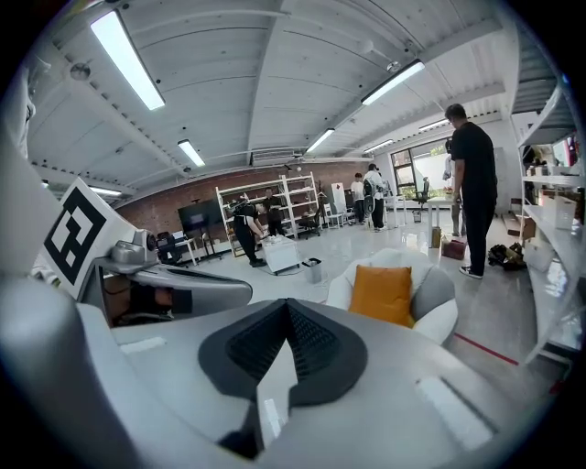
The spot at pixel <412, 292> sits 2.2 ft from the camera.
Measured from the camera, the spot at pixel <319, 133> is 10.7 ft away.
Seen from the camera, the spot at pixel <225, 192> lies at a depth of 12.0 ft.
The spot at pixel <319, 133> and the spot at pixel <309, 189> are 5.6 ft apart.
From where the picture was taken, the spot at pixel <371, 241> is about 8.6 ft away.
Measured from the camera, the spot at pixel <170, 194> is 11.5 ft away.
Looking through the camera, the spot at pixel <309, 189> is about 14.3 ft away.
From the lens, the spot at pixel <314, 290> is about 5.1 ft away.
